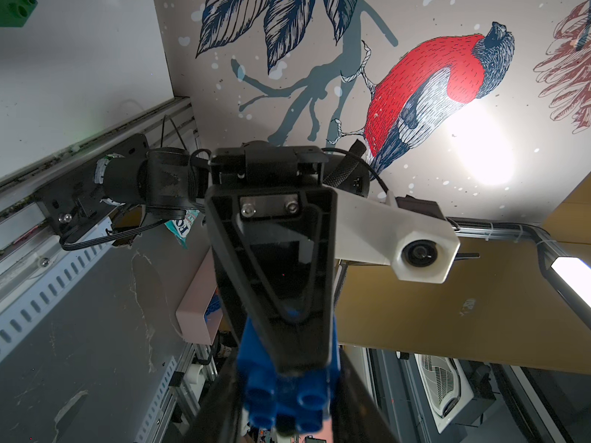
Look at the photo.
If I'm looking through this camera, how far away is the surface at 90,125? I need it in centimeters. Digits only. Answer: 32.1
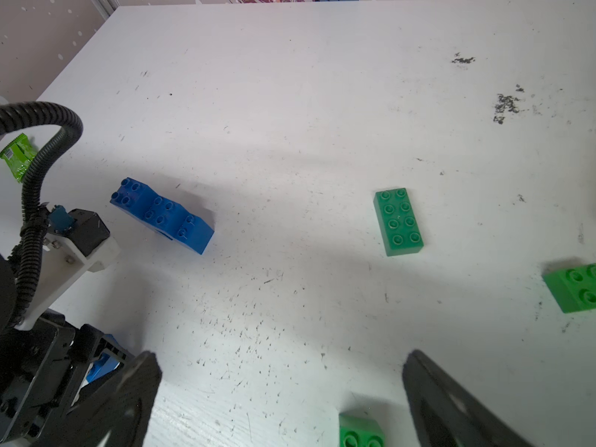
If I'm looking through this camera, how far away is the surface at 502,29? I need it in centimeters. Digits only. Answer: 38.3
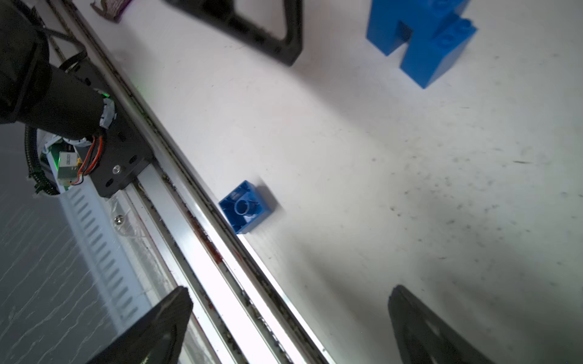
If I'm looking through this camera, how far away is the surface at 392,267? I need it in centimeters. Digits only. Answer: 16.3
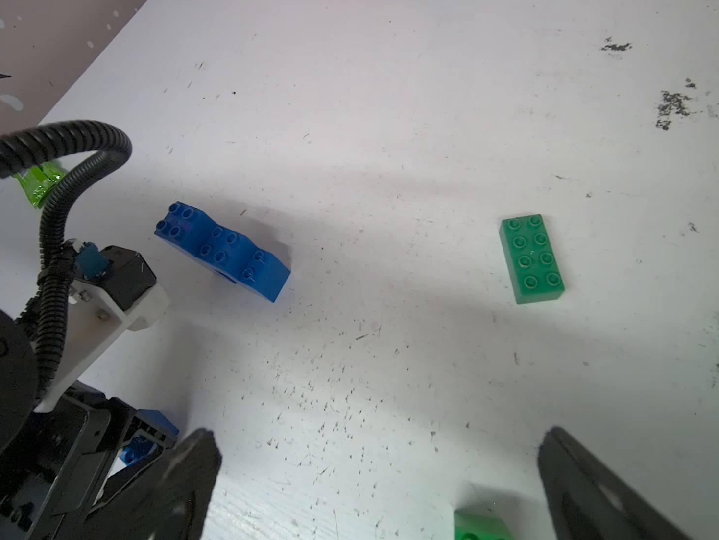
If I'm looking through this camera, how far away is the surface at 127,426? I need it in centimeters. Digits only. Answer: 20.8
